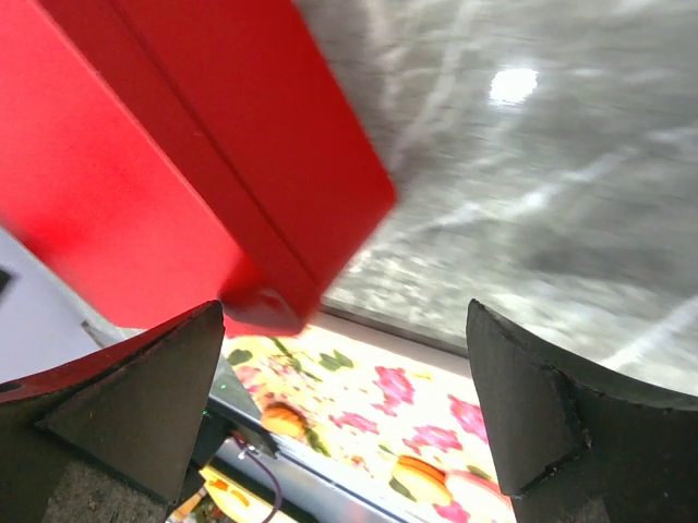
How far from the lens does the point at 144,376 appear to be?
0.096m

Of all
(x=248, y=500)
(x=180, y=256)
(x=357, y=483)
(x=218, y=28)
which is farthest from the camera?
(x=248, y=500)

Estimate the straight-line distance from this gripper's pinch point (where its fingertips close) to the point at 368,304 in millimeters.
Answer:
76

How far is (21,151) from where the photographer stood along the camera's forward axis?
14.6 cm

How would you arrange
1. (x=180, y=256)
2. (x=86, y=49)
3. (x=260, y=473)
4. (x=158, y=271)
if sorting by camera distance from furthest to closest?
(x=260, y=473), (x=158, y=271), (x=180, y=256), (x=86, y=49)

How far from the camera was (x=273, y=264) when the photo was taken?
0.402 ft

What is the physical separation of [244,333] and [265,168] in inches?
2.68

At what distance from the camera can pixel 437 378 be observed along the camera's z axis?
227 millimetres

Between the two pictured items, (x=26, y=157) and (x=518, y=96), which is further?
(x=26, y=157)

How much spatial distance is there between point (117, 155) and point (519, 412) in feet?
0.394

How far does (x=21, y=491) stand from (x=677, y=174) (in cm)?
15.4

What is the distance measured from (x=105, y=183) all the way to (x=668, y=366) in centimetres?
19.9

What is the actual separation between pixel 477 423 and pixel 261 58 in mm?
208

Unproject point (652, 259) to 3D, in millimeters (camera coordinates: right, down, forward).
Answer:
(90, 0, 129)

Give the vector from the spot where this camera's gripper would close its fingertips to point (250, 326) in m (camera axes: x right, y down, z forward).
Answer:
(-0.032, 0.005, 0.002)

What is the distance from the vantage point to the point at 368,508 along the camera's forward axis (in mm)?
495

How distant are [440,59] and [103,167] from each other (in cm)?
10.2

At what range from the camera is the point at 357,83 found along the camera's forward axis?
0.142 metres

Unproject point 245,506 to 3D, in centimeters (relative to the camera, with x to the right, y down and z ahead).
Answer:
(-22.4, 49.9, 85.8)

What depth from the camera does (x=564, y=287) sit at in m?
0.152

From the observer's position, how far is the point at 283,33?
0.419 feet

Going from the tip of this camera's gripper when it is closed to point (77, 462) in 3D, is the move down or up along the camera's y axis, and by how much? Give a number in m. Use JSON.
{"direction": "down", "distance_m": 0.017}

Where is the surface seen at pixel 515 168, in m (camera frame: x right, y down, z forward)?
(0.049, -0.028, 0.133)

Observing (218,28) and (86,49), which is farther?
(218,28)

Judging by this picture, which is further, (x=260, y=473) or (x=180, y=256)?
(x=260, y=473)

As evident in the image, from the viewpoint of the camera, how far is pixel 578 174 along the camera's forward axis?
0.124 m

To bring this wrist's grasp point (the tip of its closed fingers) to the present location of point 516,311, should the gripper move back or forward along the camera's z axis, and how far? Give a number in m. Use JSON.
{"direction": "forward", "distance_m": 0.023}
